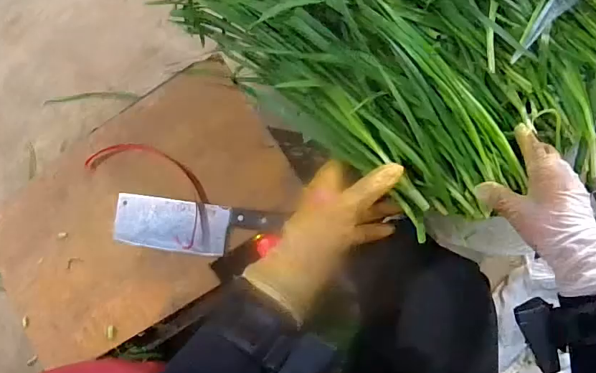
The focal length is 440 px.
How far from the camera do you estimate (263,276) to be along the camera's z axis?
1.173 ft

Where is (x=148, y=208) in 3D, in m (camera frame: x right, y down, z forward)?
(-0.211, 0.033, 0.596)

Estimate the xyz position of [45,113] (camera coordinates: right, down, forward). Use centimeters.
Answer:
(-61.7, -16.7, 93.4)

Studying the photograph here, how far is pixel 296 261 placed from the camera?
0.36 m

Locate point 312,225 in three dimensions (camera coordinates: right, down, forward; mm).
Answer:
(13, 33, 374)

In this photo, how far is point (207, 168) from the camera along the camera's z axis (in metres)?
0.61

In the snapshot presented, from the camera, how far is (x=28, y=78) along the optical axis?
3.145ft

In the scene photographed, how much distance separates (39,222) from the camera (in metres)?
0.60

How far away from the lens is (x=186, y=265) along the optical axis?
58.2cm

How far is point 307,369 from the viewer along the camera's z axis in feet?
1.05

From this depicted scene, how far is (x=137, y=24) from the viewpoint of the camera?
100.0cm

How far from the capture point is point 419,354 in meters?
0.41
